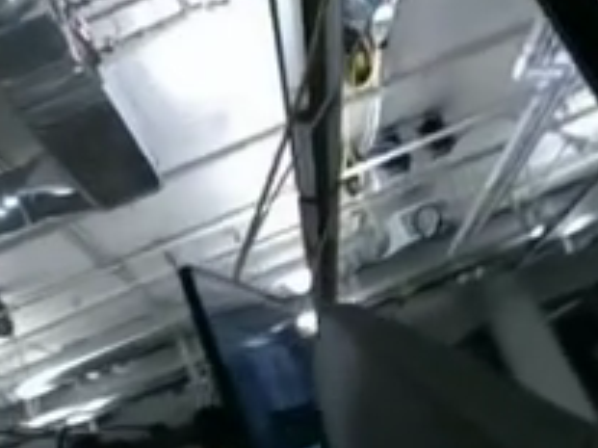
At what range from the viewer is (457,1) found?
455.7 centimetres

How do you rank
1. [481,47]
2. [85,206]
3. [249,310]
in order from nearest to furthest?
1. [249,310]
2. [85,206]
3. [481,47]

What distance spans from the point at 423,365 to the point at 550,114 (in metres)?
5.966

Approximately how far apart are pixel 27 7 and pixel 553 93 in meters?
3.599

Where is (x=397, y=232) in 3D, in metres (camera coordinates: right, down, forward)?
(0.584, 0.049, 6.260)

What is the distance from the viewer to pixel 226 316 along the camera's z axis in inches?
48.47

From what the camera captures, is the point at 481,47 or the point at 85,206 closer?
the point at 85,206

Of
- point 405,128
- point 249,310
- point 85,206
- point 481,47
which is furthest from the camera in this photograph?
point 405,128

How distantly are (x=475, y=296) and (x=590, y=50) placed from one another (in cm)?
520.1

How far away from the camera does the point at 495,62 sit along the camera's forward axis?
5.339 metres

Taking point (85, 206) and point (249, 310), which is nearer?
point (249, 310)

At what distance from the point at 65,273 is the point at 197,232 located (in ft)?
2.738

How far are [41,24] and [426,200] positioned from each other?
3681 mm

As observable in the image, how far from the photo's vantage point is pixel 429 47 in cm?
487.4

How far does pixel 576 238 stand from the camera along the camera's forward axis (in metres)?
6.227

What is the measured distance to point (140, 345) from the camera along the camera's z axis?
659.2cm

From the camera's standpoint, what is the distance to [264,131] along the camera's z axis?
15.941 ft

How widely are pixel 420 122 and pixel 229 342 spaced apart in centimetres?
454.5

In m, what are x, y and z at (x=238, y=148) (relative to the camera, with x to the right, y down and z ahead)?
(-0.324, -0.389, 4.898)

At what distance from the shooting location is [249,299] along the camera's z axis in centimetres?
139.3

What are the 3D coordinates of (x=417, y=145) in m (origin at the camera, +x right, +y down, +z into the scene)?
(0.633, -0.446, 5.565)

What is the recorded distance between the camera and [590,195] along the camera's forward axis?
20.936 ft
